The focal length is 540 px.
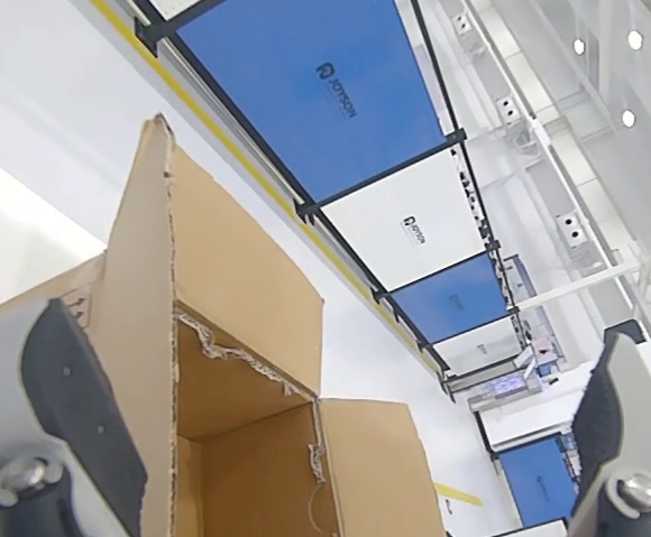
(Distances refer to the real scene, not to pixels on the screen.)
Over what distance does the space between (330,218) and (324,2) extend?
1.503 metres

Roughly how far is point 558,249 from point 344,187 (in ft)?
13.007

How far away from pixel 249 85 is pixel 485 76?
4.857 meters

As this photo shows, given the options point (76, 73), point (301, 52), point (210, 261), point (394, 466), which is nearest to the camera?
point (210, 261)

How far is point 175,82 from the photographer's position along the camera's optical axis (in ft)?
8.512

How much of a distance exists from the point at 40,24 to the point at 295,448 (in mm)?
1878

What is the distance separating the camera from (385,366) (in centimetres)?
411.9

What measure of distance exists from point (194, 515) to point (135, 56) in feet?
7.385

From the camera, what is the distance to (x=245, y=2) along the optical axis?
2410mm

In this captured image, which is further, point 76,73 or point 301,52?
point 301,52

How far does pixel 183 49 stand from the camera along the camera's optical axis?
2.526 meters

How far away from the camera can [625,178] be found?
6399 millimetres

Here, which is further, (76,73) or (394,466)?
(76,73)

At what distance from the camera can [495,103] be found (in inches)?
263.08

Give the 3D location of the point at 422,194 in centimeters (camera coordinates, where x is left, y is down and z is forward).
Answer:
(-66.8, -50.4, 371.0)

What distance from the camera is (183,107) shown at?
2575mm

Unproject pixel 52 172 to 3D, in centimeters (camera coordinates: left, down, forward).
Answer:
(79.0, -27.9, 157.7)

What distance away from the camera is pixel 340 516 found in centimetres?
48.4

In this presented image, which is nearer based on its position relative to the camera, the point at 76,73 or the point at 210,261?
the point at 210,261

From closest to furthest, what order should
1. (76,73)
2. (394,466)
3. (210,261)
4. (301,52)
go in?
1. (210,261)
2. (394,466)
3. (76,73)
4. (301,52)

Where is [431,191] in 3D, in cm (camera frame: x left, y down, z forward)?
(-72.5, -52.4, 368.7)

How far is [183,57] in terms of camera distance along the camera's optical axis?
2.574 metres

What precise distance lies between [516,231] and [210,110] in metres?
4.785
